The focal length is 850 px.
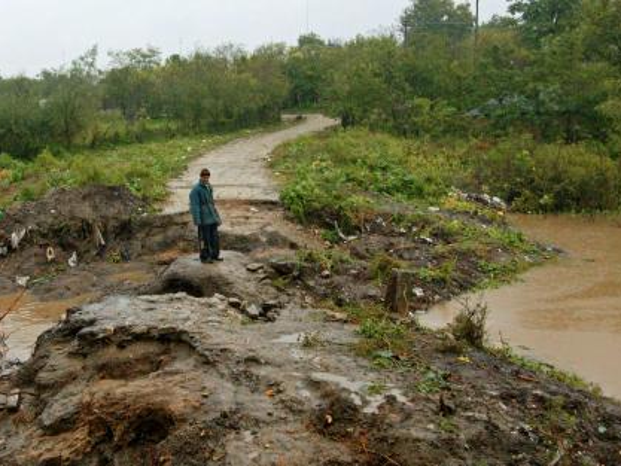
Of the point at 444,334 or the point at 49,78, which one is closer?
the point at 444,334

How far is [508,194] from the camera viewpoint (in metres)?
23.5

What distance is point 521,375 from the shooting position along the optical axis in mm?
7941

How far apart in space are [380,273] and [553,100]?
2016 centimetres

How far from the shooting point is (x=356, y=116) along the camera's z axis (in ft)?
116

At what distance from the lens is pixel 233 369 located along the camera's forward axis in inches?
287

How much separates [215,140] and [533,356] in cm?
2575

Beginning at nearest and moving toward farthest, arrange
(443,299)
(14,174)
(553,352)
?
(553,352)
(443,299)
(14,174)

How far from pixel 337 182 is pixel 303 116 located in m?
29.6

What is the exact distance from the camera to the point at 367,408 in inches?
261

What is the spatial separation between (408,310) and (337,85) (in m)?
25.5

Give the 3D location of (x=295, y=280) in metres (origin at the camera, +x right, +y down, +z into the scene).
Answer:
(-0.22, 0.68, 12.06)

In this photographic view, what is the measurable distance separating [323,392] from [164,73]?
41.7 meters

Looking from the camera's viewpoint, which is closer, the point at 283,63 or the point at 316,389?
the point at 316,389

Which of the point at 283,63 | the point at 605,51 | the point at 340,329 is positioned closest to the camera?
the point at 340,329

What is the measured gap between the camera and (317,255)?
13.1 metres

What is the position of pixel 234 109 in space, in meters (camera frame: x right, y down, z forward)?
(-3.65, -5.93, 40.53)

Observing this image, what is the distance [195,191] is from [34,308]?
3.44 metres

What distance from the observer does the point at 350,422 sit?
650 cm

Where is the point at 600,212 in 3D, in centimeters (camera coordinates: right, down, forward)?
(719, -52, 2208)

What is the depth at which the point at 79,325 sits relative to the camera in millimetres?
8546

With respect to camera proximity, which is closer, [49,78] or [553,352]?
[553,352]

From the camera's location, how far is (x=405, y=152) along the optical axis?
26.7m
